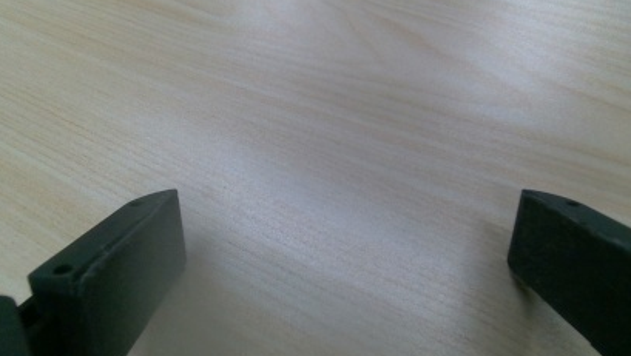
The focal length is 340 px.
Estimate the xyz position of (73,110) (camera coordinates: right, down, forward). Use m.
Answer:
(-0.088, -0.025, 0.121)

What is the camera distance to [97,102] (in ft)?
0.40

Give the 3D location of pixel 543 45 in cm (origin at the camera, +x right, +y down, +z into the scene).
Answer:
(9.2, -5.4, 13.5)

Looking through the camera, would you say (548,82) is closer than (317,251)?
No

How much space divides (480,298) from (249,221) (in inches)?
2.71

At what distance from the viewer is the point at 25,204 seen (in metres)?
0.10

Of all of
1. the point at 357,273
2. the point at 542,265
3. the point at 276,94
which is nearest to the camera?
the point at 542,265

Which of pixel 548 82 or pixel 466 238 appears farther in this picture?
pixel 548 82

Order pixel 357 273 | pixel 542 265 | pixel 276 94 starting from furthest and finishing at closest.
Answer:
pixel 276 94 → pixel 357 273 → pixel 542 265

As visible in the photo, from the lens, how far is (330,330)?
0.09 meters

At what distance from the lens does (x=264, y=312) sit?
0.09 metres

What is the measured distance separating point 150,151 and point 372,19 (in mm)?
103

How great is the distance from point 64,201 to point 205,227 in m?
0.05

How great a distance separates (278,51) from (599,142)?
12.0 centimetres

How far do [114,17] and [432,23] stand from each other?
13.6 cm

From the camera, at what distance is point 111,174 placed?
10.9cm

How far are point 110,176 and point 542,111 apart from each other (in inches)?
5.92

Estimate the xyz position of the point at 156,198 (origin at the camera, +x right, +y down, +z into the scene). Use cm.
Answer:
(-3.6, 0.5, 7.6)

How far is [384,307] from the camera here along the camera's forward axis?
0.295 feet

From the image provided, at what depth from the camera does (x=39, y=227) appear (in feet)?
0.33

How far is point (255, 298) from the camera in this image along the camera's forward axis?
9.1 centimetres

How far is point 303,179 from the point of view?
10.8cm

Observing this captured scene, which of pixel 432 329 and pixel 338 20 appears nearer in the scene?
pixel 432 329
